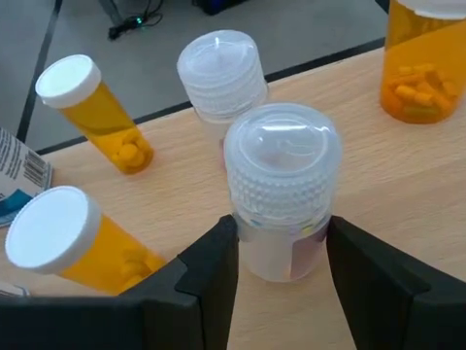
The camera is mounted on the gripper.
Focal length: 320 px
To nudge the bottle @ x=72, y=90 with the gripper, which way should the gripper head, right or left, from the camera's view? left
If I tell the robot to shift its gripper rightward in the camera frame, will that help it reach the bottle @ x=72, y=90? no
